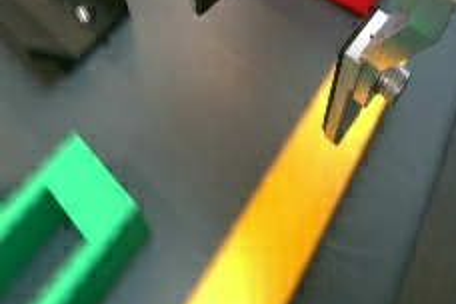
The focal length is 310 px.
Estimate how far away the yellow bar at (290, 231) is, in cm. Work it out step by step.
Actual span ~ 4.0 cm
Edges: (245, 208), (316, 245)
Span in pixels = sqrt((316 - 245)**2 + (245 - 208)**2) = 80 px
Distance = focal length * actual span / span in pixels = 310 * 4.0 / 80 = 15.5 cm
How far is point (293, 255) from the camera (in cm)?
16.0
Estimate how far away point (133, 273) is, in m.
0.19
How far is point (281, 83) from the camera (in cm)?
25.4
